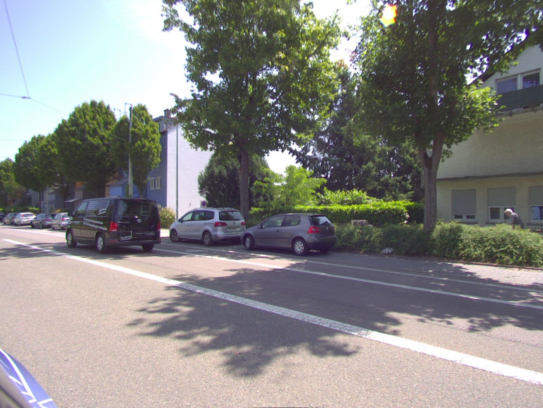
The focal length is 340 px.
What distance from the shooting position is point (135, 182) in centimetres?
3236

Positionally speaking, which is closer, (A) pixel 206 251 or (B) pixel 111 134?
(A) pixel 206 251

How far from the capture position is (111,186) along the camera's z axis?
119 ft

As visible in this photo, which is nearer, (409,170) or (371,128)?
(371,128)

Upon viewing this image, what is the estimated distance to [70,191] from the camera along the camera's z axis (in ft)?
170

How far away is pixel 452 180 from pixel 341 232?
767cm

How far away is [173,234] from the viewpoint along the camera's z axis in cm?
1169

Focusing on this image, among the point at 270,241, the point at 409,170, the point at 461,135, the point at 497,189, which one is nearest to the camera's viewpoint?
the point at 461,135

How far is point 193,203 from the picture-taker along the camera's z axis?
3593 centimetres

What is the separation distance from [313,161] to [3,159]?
63.5 meters

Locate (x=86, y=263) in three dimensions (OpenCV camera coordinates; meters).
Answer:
(-5.02, 1.56, 9.46)

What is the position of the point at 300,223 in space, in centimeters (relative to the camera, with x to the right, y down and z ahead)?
(106, 68, 1198)

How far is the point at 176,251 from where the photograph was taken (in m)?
13.2

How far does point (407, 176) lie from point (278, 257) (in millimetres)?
33875

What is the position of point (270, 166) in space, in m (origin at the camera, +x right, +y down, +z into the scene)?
(-0.06, -2.75, 25.51)

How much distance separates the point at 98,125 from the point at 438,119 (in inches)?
1442

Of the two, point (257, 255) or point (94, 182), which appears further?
point (94, 182)

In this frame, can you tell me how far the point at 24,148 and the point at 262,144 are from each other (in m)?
51.0

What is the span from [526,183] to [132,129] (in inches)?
1158

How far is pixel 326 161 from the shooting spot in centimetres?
3344

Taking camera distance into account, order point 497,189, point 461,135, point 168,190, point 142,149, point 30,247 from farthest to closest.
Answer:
point 168,190
point 142,149
point 497,189
point 30,247
point 461,135

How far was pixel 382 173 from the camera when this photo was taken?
36681mm

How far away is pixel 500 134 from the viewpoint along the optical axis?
16.6m
